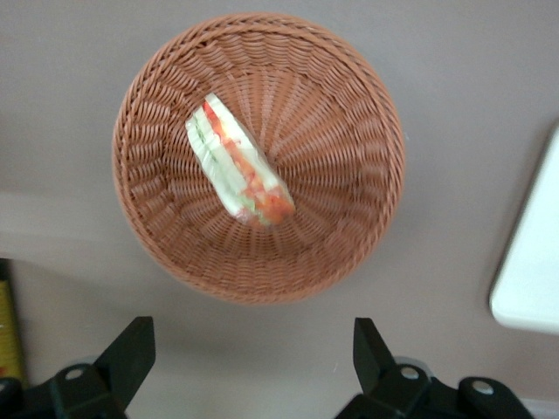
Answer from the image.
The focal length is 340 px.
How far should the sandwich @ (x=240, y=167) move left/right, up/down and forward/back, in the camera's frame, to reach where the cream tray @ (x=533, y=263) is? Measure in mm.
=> right 350, down 102, forward 125
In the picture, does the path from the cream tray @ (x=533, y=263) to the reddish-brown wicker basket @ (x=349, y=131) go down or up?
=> up
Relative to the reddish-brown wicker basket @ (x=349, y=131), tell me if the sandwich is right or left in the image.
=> left
